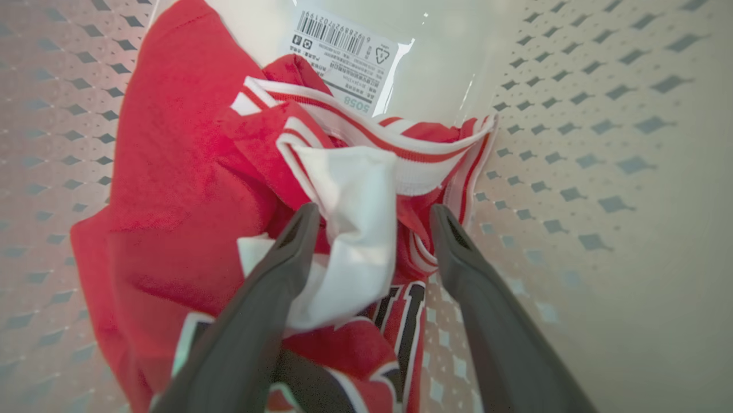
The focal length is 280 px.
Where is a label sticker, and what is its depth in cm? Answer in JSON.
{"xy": [350, 55], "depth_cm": 17.0}
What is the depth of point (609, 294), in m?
0.09
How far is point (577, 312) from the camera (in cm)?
9.3
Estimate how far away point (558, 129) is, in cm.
12.6
